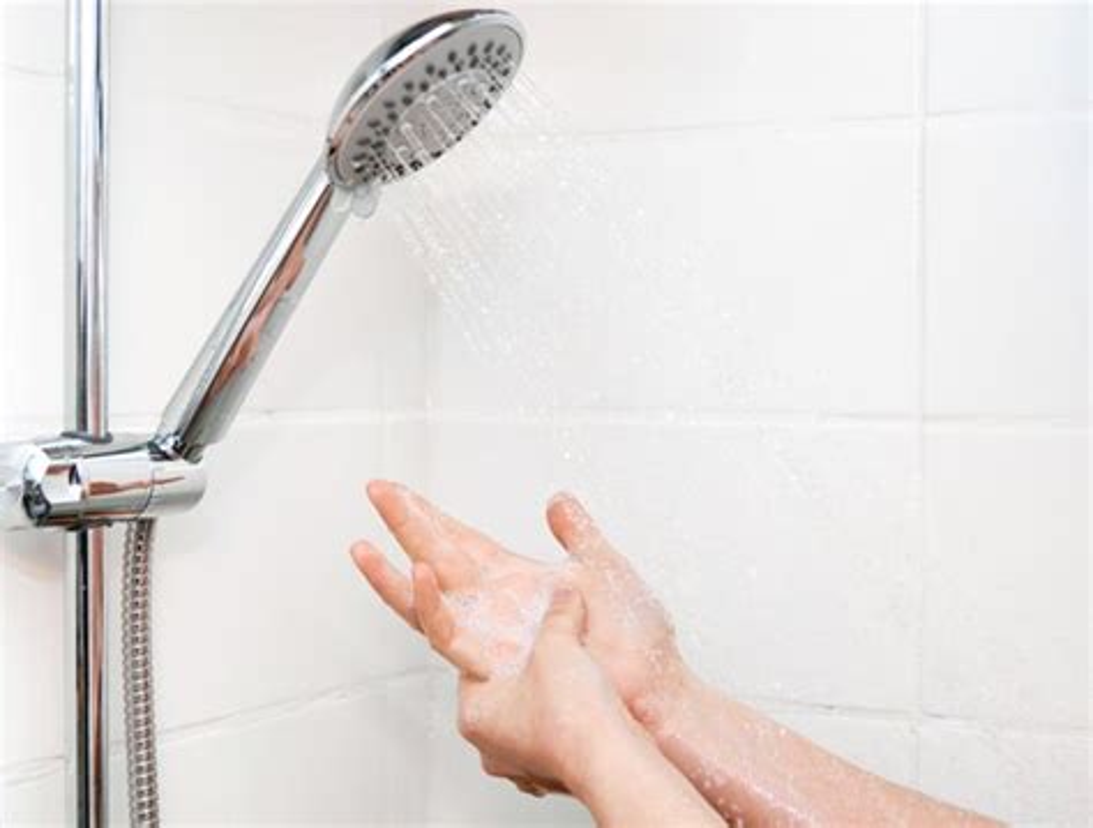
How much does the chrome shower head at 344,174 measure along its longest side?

approximately 21.4 cm

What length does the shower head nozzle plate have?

approximately 9.3 cm

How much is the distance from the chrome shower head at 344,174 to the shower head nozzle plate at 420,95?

approximately 4.7 cm

